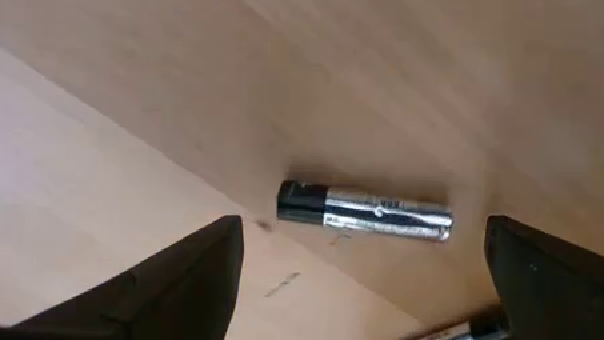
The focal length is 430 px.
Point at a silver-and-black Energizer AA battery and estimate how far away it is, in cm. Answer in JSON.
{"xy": [312, 204], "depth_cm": 11.2}
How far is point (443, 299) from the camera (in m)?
0.132
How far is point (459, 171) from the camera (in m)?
0.106
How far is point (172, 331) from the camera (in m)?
0.068
